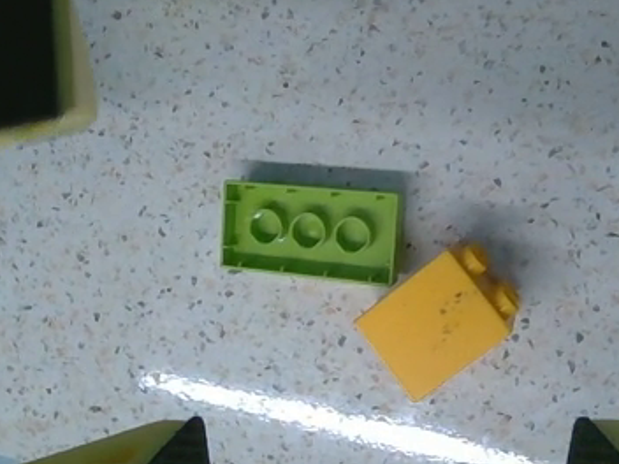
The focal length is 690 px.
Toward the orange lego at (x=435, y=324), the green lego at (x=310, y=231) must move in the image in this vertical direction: down.
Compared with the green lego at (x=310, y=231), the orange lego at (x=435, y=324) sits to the right in the photo.
